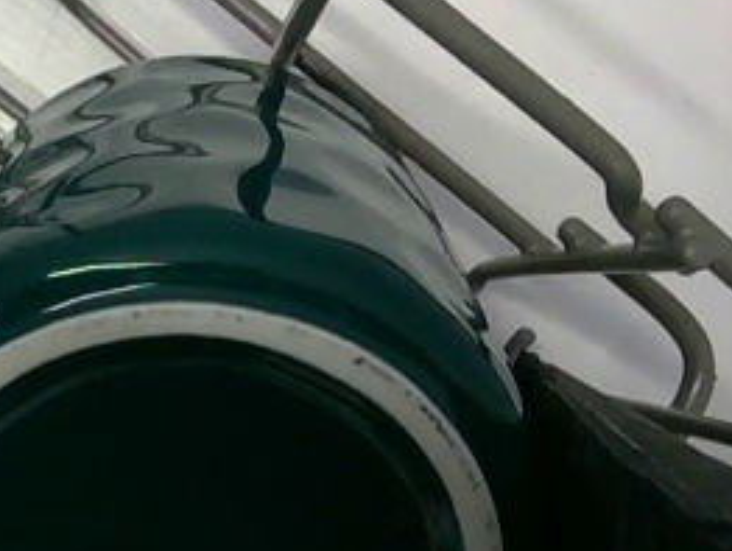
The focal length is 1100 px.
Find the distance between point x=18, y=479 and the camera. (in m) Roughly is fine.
Depth: 0.11 meters.
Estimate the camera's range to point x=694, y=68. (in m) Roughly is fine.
Its depth is about 0.24 meters.
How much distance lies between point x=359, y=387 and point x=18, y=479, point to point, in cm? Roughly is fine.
My estimate is 3 centimeters.
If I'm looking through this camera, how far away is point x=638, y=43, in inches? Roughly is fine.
Its depth is about 9 inches.
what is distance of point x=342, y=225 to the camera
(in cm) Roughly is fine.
Roughly 12 centimeters from the viewpoint.
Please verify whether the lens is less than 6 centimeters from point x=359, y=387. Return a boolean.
False
